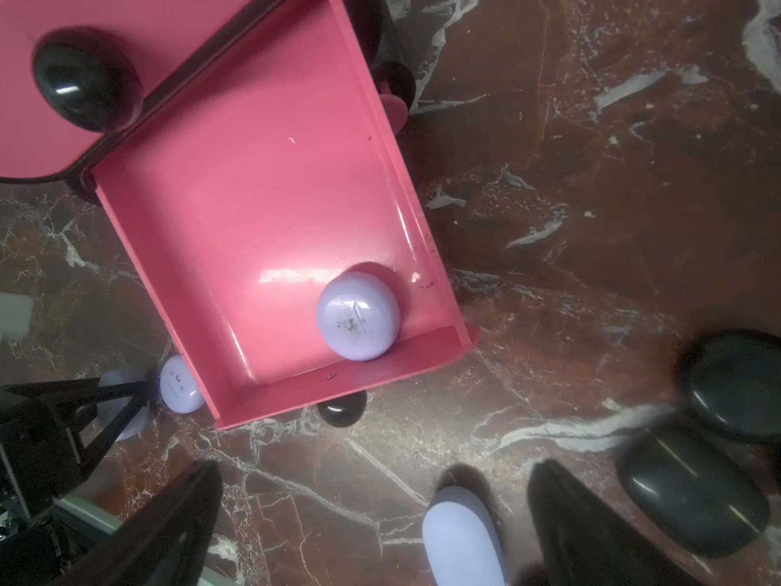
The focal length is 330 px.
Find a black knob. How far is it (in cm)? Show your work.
Position in the image: (85, 76)
Opposite edges: (54, 108), (121, 52)
Span in pixels = sqrt((121 - 54)^2 + (108 - 52)^2) = 87 px
Real span ≈ 2.9 cm
Distance from the camera = focal length * real span / span in pixels = 330 * 2.9 / 87 = 11.0 cm
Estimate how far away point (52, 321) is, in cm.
39.6
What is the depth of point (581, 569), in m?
0.08
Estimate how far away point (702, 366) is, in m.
0.16
